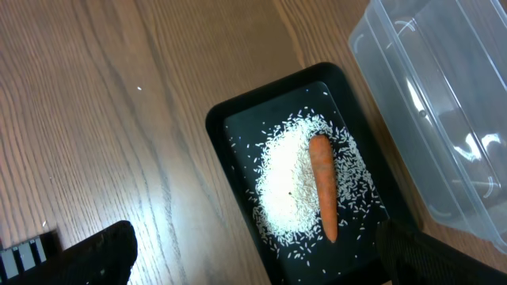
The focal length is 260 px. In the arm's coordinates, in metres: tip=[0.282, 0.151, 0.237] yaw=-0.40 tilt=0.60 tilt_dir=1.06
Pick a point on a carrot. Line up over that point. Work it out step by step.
Carrot: at (321, 151)
Going straight down, the gripper lands at: (240, 195)
Gap right in the image ≈ 0.100 m
Gap up in the image ≈ 0.055 m
Image right, in the arm's axes = (cos(yaw), sin(yaw)) = (cos(-0.40), sin(-0.40)) = (0.921, -0.389)
Image up, in the arm's axes = (-sin(yaw), cos(yaw)) = (0.389, 0.921)
Move = gap right · image right + gap up · image up = 0.100 · (0.921, -0.389) + 0.055 · (0.389, 0.921) = (0.113, 0.012) m
Target = tip + move = (0.282, 0.151) + (0.113, 0.012) = (0.395, 0.163) m
Length of the move = √(0.113² + 0.012²) = 0.114 m
Lined up before moving (within 0.02 m)? 0.114 ≥ 0.02, so no
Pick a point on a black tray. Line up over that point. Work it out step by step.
Black tray: at (256, 111)
Going straight down, the gripper lands at: (240, 195)
Gap right in the image ≈ 0.020 m
Gap up in the image ≈ 0.113 m
Image right, in the arm's axes = (cos(yaw), sin(yaw)) = (cos(-0.40), sin(-0.40)) = (0.921, -0.389)
Image up, in the arm's axes = (-sin(yaw), cos(yaw)) = (0.389, 0.921)
Move = gap right · image right + gap up · image up = 0.020 · (0.921, -0.389) + 0.113 · (0.389, 0.921) = (0.062, 0.096) m
Target = tip + move = (0.282, 0.151) + (0.062, 0.096) = (0.344, 0.247) m
Length of the move = √(0.062² + 0.096²) = 0.114 m
Lined up before moving (within 0.02 m)? 0.114 ≥ 0.02, so no
